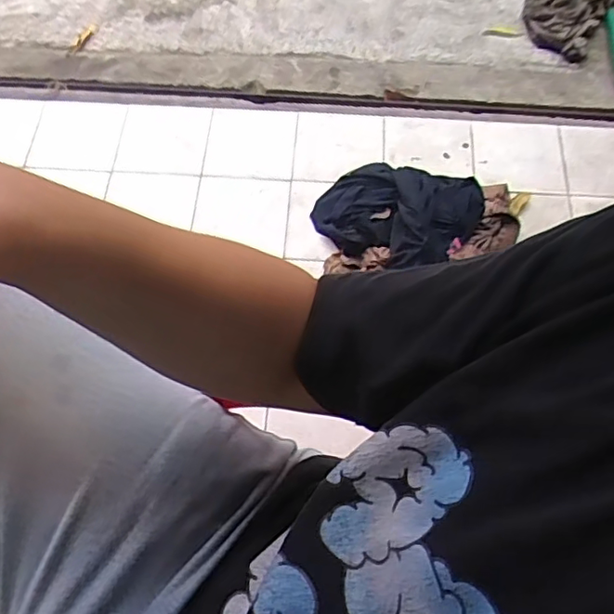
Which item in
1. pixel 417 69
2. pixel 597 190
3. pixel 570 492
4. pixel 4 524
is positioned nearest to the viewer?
pixel 570 492

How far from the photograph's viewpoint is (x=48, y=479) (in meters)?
0.414

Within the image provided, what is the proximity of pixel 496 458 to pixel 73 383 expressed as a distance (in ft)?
0.995

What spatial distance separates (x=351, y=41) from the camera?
161.9cm

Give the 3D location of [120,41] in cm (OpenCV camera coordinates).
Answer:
(-51.8, -73.5, 164.0)

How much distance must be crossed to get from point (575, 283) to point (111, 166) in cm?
128.0

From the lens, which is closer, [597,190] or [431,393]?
[431,393]

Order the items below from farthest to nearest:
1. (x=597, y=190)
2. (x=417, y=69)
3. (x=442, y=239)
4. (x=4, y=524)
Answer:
(x=417, y=69) > (x=597, y=190) > (x=442, y=239) > (x=4, y=524)

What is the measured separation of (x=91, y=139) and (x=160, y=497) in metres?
1.180

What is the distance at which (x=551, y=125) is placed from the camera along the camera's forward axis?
1.423m

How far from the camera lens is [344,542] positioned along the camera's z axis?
318 mm

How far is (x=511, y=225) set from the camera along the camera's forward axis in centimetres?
122.5

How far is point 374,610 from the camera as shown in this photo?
292 millimetres

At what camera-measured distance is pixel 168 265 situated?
0.292m

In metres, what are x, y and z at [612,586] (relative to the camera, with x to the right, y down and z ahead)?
(0.107, 0.098, 0.203)

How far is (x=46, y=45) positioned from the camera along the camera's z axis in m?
1.662

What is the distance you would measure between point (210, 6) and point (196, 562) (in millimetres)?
1657

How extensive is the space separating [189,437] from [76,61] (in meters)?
1.471

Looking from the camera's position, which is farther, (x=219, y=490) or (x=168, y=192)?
(x=168, y=192)

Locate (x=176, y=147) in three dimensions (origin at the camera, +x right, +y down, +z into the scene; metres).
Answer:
(-0.305, -0.374, 1.384)

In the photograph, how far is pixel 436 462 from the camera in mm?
292

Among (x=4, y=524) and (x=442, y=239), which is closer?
(x=4, y=524)

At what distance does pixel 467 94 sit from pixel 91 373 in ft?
4.354
